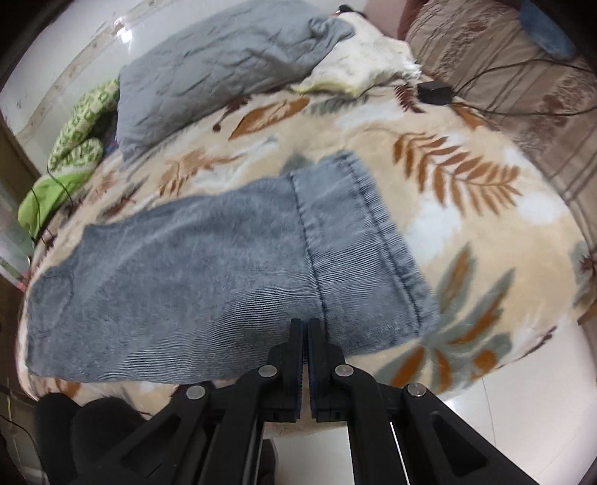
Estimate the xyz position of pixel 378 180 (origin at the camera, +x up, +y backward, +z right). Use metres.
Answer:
(0.060, -0.206, 0.075)

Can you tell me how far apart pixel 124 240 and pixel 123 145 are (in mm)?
416

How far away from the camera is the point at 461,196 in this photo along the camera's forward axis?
17.4 centimetres

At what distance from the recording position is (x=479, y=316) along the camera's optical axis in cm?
12.2

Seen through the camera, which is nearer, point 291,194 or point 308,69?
point 291,194

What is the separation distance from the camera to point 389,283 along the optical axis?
0.130 metres

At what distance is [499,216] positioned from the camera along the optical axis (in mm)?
152

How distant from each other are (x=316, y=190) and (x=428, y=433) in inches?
6.89

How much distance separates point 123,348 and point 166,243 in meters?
0.109

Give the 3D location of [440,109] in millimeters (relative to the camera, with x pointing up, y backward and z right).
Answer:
(209, -261, 212)

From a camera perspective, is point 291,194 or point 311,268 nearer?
point 311,268

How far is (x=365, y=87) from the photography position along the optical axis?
33.6 cm

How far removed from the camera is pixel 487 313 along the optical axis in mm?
121

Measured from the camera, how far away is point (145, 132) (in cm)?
44.0

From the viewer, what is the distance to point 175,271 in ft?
0.577

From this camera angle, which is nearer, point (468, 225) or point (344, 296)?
point (344, 296)

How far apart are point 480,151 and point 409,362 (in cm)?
24.4

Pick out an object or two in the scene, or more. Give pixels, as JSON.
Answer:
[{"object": "grey pillow", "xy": [222, 69]}]
